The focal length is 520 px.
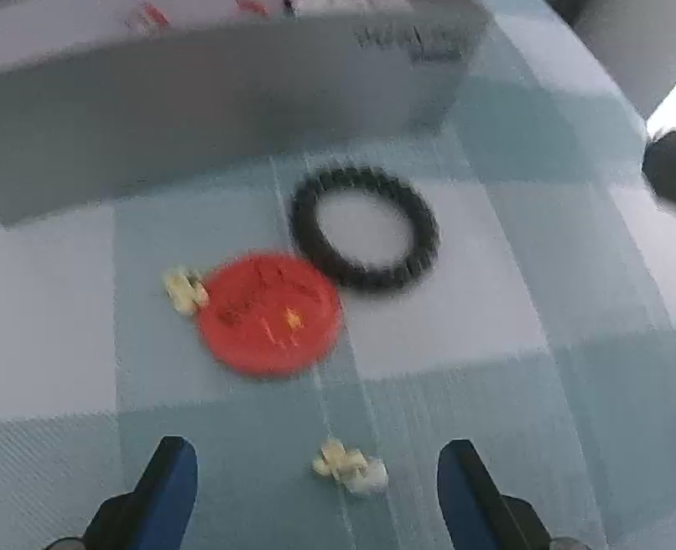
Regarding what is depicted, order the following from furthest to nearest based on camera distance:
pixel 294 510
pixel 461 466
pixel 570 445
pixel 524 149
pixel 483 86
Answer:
1. pixel 483 86
2. pixel 524 149
3. pixel 570 445
4. pixel 294 510
5. pixel 461 466

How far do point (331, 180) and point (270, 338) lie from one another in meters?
0.067

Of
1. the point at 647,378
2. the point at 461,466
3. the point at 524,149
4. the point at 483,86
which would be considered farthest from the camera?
the point at 483,86

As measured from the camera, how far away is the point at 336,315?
15.4cm

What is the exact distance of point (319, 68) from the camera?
0.159 meters

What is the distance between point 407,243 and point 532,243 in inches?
2.13

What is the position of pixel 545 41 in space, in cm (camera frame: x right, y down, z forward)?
(13.4, -15.3, 29.2)

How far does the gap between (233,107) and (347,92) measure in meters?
0.041

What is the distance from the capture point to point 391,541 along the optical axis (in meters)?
0.126

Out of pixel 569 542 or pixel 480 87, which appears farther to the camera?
pixel 480 87

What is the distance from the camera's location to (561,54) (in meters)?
0.287

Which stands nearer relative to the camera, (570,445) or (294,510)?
(294,510)

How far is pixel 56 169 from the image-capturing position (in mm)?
144

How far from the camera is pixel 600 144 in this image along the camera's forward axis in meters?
0.244

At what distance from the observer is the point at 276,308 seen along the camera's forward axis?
5.92 inches

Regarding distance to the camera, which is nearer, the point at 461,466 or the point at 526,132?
the point at 461,466

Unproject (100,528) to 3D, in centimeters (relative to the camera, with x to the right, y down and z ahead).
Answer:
(-4.1, 4.3, 7.5)

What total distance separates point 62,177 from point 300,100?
0.083 meters

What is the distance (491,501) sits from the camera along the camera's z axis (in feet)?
0.285

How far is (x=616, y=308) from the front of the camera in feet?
0.613

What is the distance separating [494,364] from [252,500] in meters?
0.088

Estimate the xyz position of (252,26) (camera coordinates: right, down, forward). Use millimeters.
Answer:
(-23, -71, 135)

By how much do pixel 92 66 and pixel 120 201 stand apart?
0.056m
